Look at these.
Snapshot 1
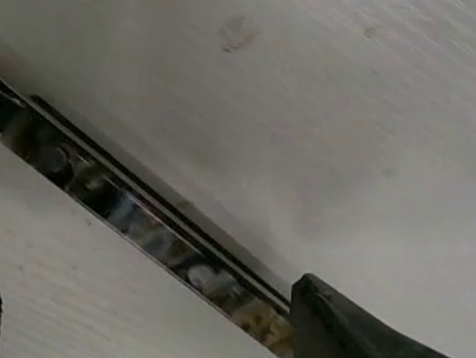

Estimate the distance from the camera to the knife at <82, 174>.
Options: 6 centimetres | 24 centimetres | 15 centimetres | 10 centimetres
15 centimetres
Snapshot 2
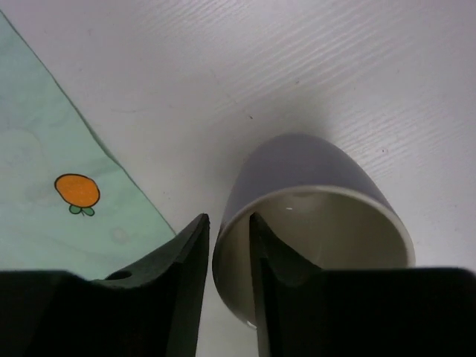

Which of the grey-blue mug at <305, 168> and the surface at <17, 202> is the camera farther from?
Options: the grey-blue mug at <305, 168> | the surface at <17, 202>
the surface at <17, 202>
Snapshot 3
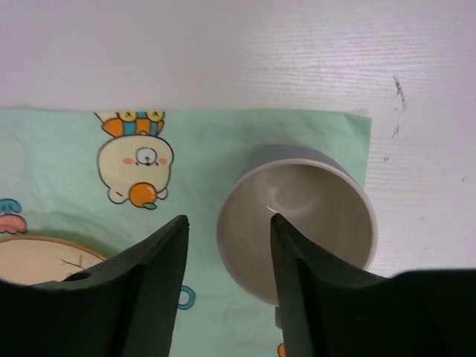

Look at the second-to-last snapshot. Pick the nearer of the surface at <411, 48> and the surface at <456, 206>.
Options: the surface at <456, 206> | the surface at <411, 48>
the surface at <411, 48>
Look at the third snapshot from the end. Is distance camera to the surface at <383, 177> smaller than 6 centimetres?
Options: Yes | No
No
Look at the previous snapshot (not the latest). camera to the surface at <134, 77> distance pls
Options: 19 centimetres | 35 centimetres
19 centimetres
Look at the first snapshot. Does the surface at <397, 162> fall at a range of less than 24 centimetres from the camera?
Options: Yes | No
Yes
